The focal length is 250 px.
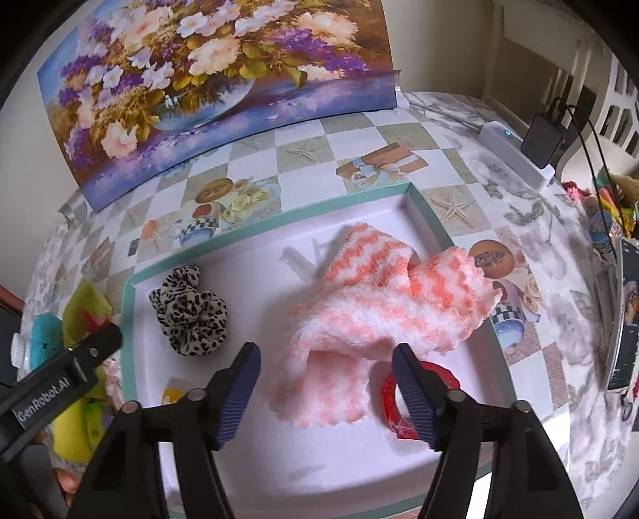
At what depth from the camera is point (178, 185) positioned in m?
0.281

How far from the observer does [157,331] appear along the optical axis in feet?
0.634

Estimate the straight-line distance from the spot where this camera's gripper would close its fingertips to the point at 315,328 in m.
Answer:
0.015

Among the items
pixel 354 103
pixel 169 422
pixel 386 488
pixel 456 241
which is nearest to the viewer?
pixel 169 422

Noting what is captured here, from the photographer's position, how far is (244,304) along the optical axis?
0.193 metres

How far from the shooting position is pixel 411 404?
0.083 metres

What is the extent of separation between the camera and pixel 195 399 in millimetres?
68

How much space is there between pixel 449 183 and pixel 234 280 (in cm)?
23.5

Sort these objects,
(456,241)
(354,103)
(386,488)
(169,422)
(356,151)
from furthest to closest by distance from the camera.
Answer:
(354,103), (356,151), (456,241), (386,488), (169,422)

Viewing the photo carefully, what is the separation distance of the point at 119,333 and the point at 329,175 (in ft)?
0.780

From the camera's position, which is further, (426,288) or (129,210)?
(129,210)

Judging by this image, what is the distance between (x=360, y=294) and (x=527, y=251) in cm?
19.0

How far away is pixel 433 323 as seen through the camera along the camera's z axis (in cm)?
12.3

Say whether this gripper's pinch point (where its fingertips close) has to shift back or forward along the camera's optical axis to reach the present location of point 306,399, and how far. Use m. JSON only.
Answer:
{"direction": "forward", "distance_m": 0.027}

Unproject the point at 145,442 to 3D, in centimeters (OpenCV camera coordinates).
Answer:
(-5.7, 5.2, 5.0)

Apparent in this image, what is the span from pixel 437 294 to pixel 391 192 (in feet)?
0.337

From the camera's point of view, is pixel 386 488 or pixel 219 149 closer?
pixel 386 488

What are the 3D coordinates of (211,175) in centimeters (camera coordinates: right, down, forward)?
(-14.6, -13.9, 27.6)

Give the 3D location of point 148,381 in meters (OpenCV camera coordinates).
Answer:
(-0.165, 0.094, 0.174)

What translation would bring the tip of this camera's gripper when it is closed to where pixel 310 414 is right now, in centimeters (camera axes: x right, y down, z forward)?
(-1.0, 5.6, 2.3)

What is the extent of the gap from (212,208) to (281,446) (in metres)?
0.245

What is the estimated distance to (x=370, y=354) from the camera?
0.433 ft

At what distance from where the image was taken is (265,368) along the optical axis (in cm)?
17.0

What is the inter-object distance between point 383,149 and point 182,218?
25.0cm

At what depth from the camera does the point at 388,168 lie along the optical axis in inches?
9.32

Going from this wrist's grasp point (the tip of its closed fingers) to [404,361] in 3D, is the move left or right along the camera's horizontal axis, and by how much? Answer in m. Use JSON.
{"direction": "right", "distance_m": 0.032}

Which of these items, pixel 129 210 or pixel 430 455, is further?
pixel 129 210
